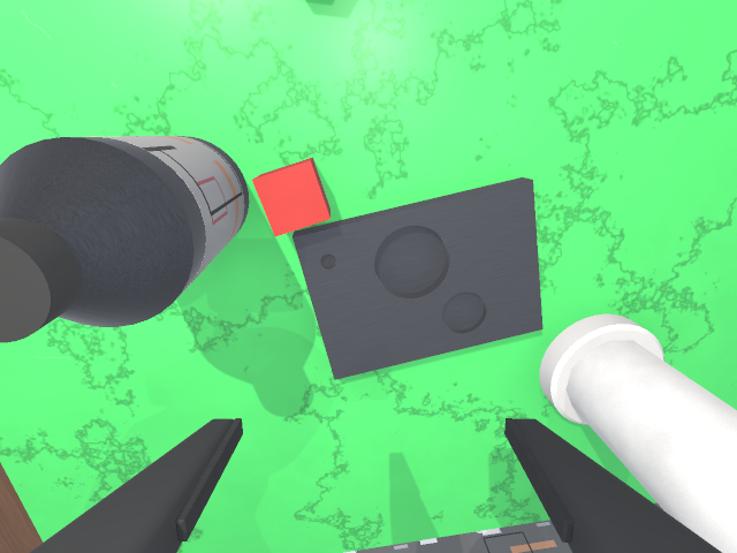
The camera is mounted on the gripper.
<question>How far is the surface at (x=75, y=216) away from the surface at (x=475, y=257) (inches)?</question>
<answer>8.3 inches</answer>
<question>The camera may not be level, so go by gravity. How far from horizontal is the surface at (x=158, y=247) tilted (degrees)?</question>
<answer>55 deg</answer>
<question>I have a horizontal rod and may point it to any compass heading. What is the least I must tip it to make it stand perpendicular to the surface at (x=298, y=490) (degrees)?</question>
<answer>90 deg</answer>
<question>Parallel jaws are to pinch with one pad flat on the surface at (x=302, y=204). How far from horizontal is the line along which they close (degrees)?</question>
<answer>90 deg</answer>
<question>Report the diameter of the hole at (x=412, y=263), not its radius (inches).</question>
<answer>2.0 inches</answer>
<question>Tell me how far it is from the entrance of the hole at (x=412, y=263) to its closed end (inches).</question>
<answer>0.4 inches</answer>
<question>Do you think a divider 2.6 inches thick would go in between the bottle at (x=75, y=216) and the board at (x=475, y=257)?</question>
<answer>no</answer>
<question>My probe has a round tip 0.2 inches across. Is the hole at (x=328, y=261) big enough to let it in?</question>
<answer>yes</answer>
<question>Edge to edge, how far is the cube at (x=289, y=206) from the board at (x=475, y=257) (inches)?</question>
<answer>0.3 inches</answer>
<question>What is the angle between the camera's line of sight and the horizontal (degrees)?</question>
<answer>69 deg</answer>
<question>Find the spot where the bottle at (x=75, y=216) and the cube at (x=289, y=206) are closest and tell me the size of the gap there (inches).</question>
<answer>0.4 inches</answer>
